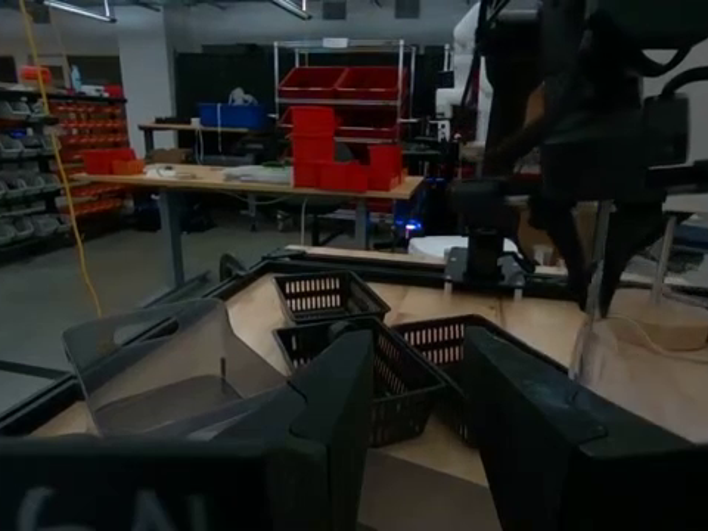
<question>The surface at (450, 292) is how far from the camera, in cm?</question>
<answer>74.0 cm, roughly.</answer>
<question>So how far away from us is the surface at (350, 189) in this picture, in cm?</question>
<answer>Approximately 240.5 cm.</answer>
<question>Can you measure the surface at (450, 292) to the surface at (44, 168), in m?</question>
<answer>It's about 4.550 m.</answer>
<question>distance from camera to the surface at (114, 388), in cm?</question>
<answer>I'd estimate 44.3 cm.</answer>
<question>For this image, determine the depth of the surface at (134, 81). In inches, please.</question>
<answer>206.7 in from the camera.</answer>
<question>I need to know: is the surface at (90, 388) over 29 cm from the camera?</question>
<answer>Yes.</answer>
